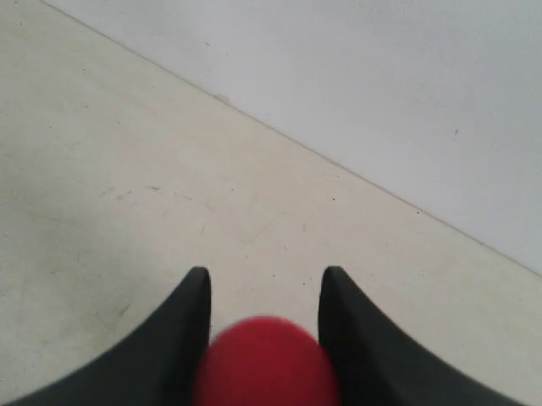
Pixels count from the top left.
Let me check the distance from the spot at 348,19 to the red cap at 264,363.
=> 24.2cm
dist the spot at 75,15 to the spot at 498,24?
=> 45.4cm
Not the pixel distance, the real one: how far is the spot at 186,63 from the spot at 51,21?
=> 20.4cm
The red cap at 264,363 vs the spot at 51,21: is the first one farther from the camera? Reply YES or NO.
=> NO
What is the depth value of the spot at 348,19?
=> 27.5cm
Say the depth of the spot at 186,63.
=> 42.5cm
